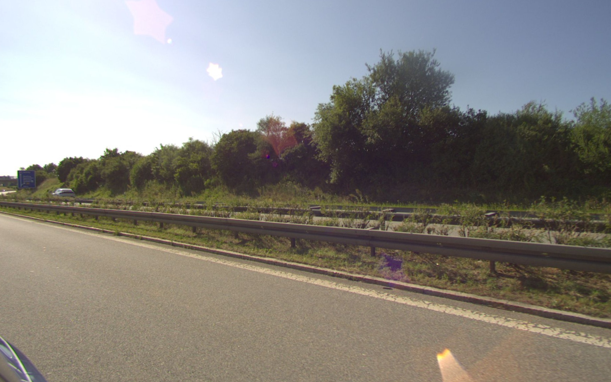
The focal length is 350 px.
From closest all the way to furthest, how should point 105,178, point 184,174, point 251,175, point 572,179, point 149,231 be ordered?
point 149,231 < point 572,179 < point 251,175 < point 184,174 < point 105,178

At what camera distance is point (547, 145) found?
1978cm

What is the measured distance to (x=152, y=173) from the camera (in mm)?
52887

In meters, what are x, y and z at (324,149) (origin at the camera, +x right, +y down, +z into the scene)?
(1.48, -3.15, 26.85)

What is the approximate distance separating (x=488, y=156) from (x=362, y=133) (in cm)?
780

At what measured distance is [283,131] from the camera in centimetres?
3622

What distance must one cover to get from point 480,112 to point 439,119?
12.1ft

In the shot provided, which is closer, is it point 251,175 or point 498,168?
point 498,168

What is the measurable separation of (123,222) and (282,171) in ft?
74.5

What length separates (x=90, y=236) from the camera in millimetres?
11610

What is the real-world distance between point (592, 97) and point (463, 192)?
8341 millimetres

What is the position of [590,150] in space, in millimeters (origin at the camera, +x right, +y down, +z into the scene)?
(14849, -2083, 18624)

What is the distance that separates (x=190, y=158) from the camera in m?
45.0

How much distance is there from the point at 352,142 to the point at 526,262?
83.1ft

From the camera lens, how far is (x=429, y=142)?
24217mm

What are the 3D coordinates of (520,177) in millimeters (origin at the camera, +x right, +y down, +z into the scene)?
(12215, -763, 20185)

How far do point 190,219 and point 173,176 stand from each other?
1400 inches

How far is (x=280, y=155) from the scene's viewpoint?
31709mm

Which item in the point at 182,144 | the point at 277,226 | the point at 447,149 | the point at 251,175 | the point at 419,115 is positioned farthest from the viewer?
the point at 182,144

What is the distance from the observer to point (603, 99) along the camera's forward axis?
1932cm

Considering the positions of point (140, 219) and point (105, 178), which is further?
point (105, 178)

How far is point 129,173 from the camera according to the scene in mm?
56576

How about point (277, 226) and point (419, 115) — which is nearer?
point (277, 226)
